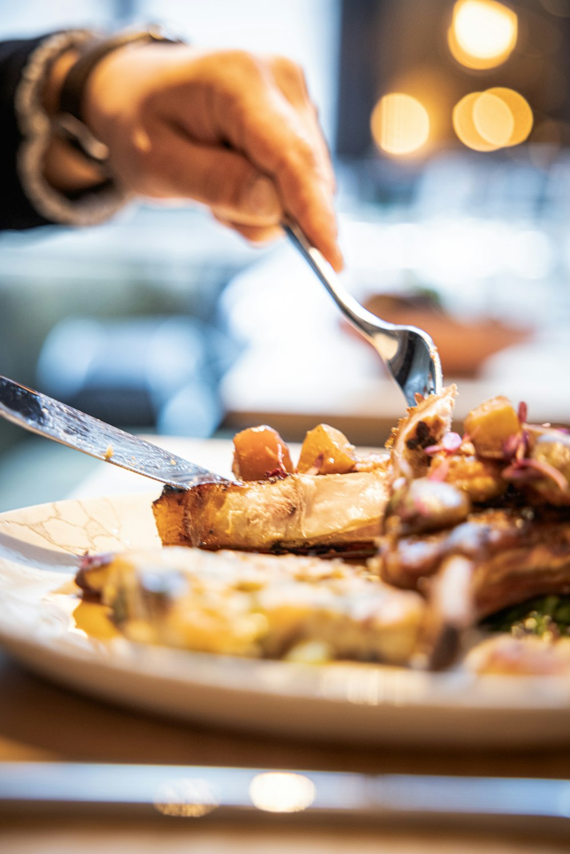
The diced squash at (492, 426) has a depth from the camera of 15.1 in.
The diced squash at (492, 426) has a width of 0.7 in.
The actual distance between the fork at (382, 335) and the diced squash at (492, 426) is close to 4.9 in.
